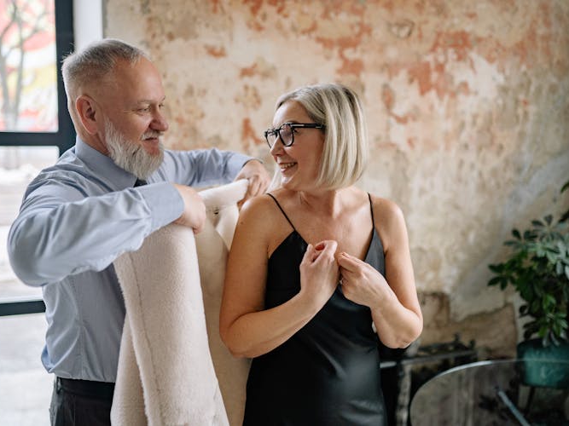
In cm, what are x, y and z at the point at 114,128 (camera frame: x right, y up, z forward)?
(-43, 21, 142)

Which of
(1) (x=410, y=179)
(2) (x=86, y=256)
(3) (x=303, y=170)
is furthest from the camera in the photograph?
(1) (x=410, y=179)

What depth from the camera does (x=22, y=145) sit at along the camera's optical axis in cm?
252

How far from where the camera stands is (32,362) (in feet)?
8.81

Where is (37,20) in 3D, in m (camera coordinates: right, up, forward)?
(-1.09, 0.85, 2.50)

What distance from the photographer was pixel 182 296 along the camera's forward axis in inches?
47.0

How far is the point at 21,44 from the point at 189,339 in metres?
1.89

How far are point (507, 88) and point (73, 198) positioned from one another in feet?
8.68

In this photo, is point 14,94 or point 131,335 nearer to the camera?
point 131,335

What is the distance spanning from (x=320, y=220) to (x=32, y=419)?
1.97 m

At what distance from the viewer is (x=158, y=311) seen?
1.18m

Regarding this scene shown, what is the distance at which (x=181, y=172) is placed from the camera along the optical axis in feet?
6.69

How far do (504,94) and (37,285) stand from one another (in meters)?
2.80

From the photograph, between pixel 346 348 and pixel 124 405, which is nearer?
pixel 124 405

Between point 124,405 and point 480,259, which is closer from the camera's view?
point 124,405

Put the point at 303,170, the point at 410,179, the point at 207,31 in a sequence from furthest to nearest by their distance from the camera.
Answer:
the point at 410,179
the point at 207,31
the point at 303,170

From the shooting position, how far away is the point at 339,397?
153 centimetres

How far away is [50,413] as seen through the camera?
157cm

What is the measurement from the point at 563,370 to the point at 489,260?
33.8 inches

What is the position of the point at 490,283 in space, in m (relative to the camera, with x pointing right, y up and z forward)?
(1.12, -0.38, 3.04)

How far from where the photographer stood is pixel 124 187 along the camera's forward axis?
1.49 m

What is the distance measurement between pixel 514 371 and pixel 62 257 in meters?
2.23

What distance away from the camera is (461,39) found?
3009mm
